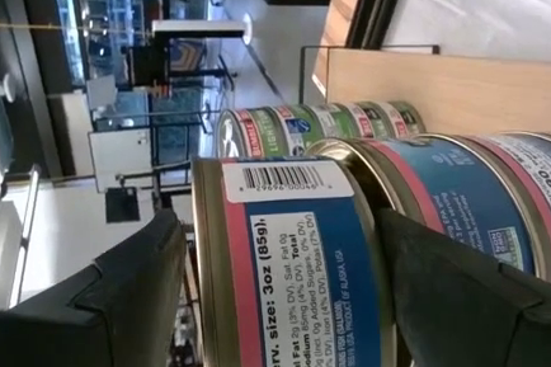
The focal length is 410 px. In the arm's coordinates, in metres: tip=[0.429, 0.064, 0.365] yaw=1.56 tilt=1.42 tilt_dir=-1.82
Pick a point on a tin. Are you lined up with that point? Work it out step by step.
Tin: pixel (297, 321)
Spot straight below the gripper: (499, 220)
Offset right in the image ≈ 0.023 m (as if seen from straight overhead; perspective puts the point's pixel left of the landing spot)
Offset up in the image ≈ -0.013 m
Image right, in the arm's axes = (cos(yaw), sin(yaw)) = (cos(1.56), sin(1.56)) = (0.011, 1.000)
Image up, in the arm's axes = (-sin(yaw), cos(yaw)) = (-1.000, 0.011)
Move = offset right · image right + offset up · image up = 0.023 · (0.011, 1.000) + (-0.013) · (-1.000, 0.011) = (0.013, 0.023) m
Target = tip + move = (0.429, 0.064) + (0.013, 0.023) = (0.442, 0.087) m
Distance to move = √(0.013² + 0.023²) = 0.026 m
Lined up (within 0.02 m)? 0.026 ≥ 0.02, so no
